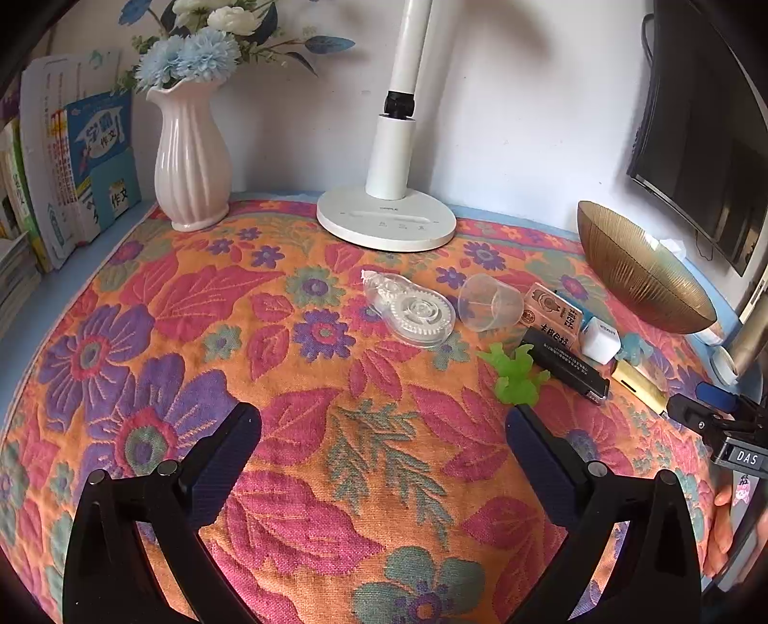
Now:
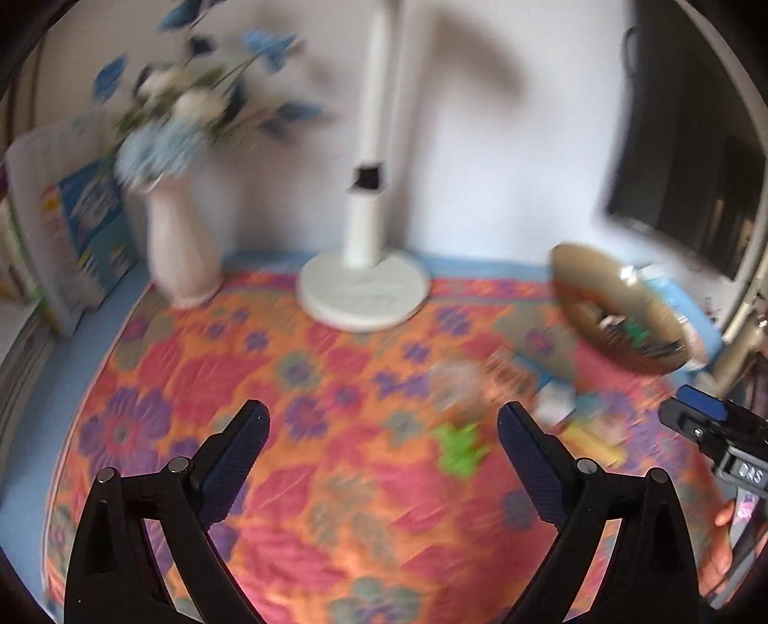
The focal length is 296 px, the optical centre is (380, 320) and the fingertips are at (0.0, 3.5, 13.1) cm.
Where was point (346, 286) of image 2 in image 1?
[370, 212]
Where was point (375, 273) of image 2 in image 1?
[401, 204]
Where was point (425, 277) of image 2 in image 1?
[453, 214]
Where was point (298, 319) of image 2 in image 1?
[315, 238]
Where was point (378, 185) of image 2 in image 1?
[410, 115]
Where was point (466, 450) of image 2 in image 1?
[522, 376]
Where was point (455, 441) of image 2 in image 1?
[508, 366]
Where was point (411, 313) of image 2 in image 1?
[441, 242]
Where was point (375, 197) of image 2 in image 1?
[405, 127]
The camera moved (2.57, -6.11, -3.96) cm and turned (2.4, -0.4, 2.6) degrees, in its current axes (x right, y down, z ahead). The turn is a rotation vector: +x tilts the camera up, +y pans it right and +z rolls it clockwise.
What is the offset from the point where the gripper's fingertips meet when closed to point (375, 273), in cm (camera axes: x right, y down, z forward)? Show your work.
Same point in image 1: (401, 204)
Lens distortion: too large to triangulate
Estimated depth ≈ 36.7 cm
Right of the camera = (x - centre x) × depth / focal length = (375 - 380) × 36.7 / 296 = -0.6 cm
Down from the camera = (y - centre y) × depth / focal length = (273 - 320) × 36.7 / 296 = -5.8 cm
From the fingertips = (right, down, depth) - fingertips = (-0.6, -5.8, 36.7) - (0.0, 3.5, 13.1) = (-0.6, -9.3, 23.6) cm
If I closed now, would that point be between the fingertips? no
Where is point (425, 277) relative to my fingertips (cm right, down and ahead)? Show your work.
Same point in image 1: (453, 214)
Lens distortion: too large to triangulate
Estimated depth ≈ 37.1 cm
Right of the camera = (x - centre x) × depth / focal length = (425 - 380) × 37.1 / 296 = 5.6 cm
Down from the camera = (y - centre y) × depth / focal length = (277 - 320) × 37.1 / 296 = -5.4 cm
From the fingertips = (right, down, depth) - fingertips = (5.6, -5.4, 37.1) - (0.0, 3.5, 13.1) = (5.6, -8.9, 24.0) cm
If I closed now, would that point be between the fingertips? no
